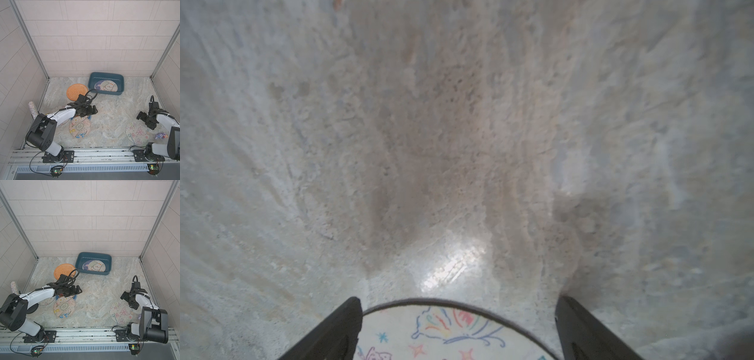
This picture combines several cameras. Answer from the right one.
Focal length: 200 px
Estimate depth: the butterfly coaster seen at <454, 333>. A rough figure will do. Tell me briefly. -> Roughly 4 in.
